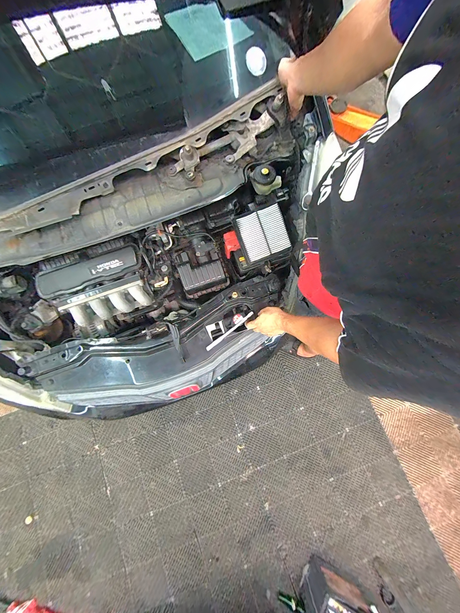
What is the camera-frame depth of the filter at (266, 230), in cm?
70.6
